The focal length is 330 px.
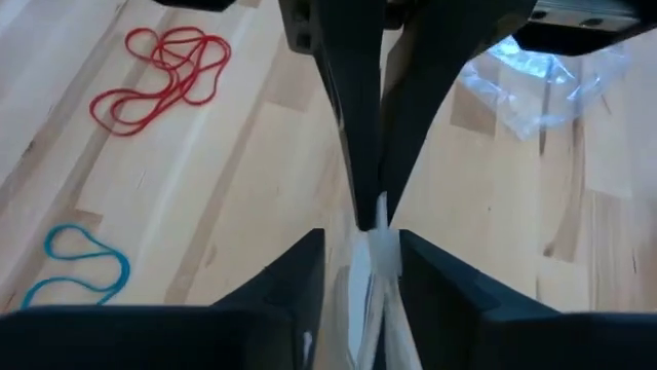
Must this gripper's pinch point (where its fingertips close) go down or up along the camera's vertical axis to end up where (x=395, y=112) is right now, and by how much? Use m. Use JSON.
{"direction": "up", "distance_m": 0.043}

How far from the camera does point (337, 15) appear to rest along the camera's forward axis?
91 mm

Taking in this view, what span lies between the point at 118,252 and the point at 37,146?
125 mm

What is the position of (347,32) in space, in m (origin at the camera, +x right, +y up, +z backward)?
(0.005, 0.044, -0.094)

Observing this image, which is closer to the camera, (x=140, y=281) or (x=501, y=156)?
(x=140, y=281)

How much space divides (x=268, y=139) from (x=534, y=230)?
9.59 inches

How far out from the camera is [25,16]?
12.90 inches

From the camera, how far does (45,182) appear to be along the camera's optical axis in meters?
0.271

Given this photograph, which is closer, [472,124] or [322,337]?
[322,337]

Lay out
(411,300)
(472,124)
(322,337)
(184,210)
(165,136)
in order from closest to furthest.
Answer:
(411,300), (322,337), (184,210), (165,136), (472,124)

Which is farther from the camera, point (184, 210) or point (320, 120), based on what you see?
point (320, 120)

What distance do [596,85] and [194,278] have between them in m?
0.429

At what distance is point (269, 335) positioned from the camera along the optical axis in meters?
0.044

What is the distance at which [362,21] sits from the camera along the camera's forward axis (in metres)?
0.092

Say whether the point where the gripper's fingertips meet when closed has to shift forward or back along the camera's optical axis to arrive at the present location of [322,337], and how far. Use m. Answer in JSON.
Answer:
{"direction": "forward", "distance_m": 0.133}

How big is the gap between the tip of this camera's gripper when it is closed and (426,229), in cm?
18.1

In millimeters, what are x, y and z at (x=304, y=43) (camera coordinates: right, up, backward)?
(-10, 52, -120)

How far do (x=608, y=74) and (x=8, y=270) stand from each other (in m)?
0.573

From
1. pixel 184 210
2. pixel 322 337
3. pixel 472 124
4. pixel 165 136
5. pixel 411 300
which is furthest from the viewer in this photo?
pixel 472 124

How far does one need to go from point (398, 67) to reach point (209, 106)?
9.46 inches

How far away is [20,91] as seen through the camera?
29.9cm

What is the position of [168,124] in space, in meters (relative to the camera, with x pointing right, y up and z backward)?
(-0.146, 0.056, -0.296)

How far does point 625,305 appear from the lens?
0.866 ft

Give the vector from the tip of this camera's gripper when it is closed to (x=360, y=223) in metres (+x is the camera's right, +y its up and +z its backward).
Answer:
(0.000, 0.007, -0.003)

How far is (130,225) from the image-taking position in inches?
10.35

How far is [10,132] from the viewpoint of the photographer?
28.4 cm

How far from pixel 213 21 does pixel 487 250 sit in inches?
13.50
